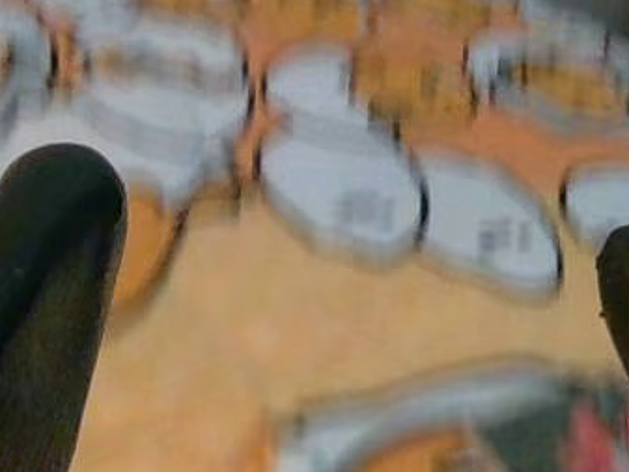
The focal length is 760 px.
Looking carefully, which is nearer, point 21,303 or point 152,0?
point 21,303

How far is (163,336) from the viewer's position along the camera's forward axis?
34.2cm

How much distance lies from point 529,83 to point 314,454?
0.49m

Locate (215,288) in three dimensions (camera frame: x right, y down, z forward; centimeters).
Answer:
(-4.9, 2.6, 37.7)

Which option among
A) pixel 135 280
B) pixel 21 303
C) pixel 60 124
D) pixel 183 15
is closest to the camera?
pixel 21 303

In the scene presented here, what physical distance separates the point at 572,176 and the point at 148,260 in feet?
1.04

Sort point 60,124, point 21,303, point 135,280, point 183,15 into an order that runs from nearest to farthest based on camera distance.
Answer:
point 21,303, point 135,280, point 60,124, point 183,15

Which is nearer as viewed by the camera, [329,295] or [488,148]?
[329,295]

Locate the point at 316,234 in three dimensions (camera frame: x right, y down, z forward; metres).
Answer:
(0.001, -0.001, 0.431)

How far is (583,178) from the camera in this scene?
1.797 ft

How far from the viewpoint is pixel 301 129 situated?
1.720 ft

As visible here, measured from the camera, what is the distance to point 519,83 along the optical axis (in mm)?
667

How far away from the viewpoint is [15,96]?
47.5cm

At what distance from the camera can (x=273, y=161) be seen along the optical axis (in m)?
0.48

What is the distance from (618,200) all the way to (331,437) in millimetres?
315

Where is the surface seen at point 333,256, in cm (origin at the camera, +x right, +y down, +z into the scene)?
(1.0, 1.1, 41.7)

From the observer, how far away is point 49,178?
0.09 meters

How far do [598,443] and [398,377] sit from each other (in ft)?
0.29

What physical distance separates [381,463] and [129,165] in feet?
0.76

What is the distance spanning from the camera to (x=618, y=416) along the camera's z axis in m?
0.35

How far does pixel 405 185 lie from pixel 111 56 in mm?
237

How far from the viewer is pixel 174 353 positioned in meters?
0.34

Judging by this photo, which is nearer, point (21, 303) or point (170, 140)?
point (21, 303)
